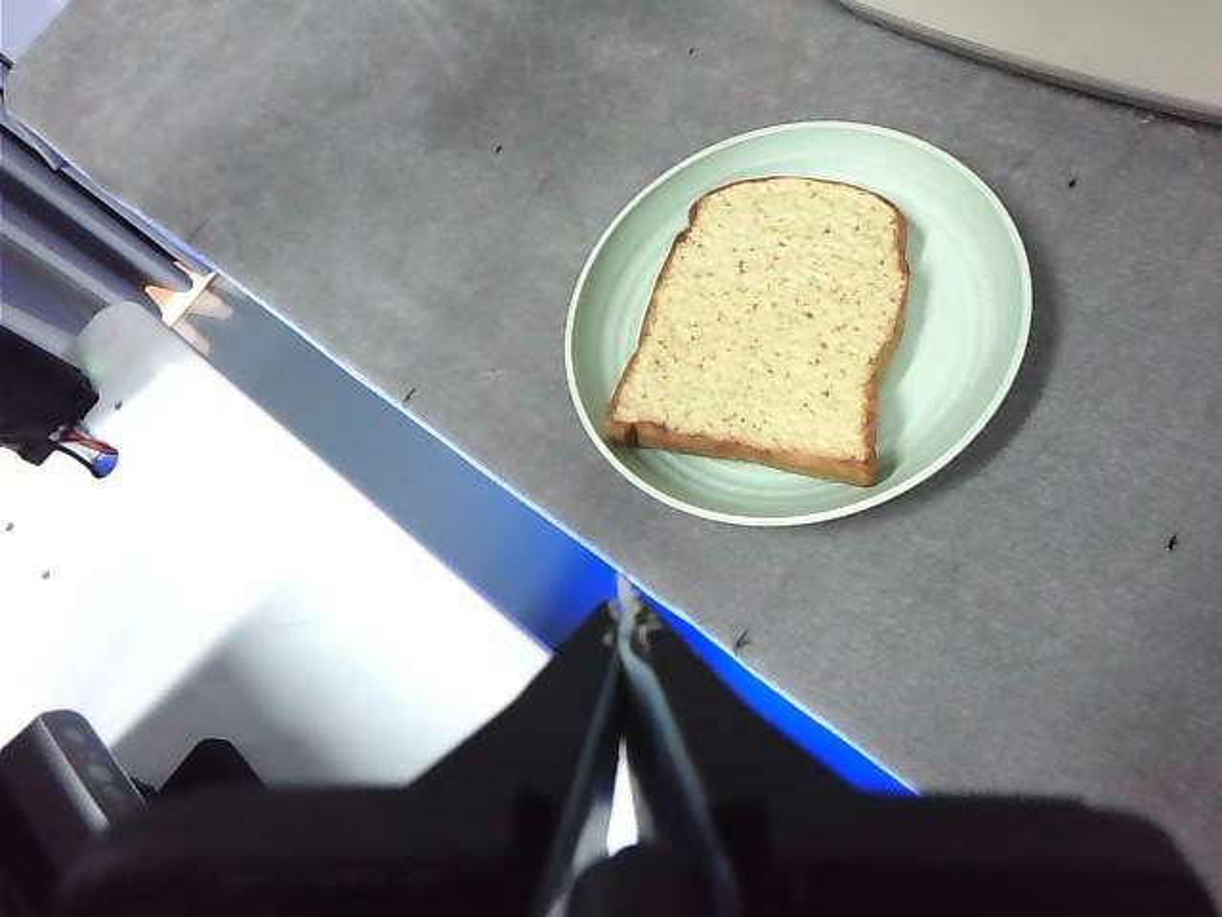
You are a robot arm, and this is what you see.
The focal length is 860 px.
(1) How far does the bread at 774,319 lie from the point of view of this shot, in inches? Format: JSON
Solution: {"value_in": 14.8}
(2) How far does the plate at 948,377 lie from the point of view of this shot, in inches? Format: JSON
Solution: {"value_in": 14.2}
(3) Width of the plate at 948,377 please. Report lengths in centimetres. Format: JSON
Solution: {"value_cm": 19.8}
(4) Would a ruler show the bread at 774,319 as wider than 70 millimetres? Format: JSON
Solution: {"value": true}
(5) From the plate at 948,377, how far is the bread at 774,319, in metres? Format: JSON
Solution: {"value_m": 0.076}
